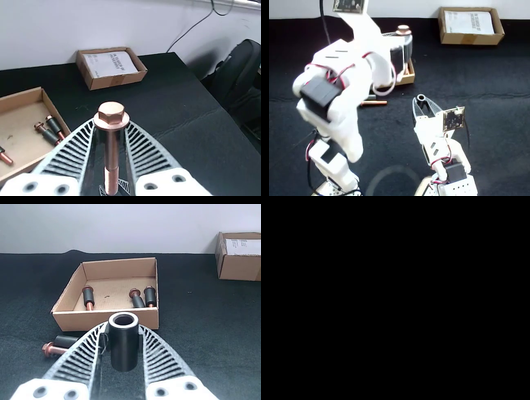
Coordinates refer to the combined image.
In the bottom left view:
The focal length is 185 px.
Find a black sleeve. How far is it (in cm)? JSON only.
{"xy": [123, 347], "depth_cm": 11.7}
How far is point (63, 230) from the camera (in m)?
0.492
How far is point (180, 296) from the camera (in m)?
0.338
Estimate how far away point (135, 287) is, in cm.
36.9
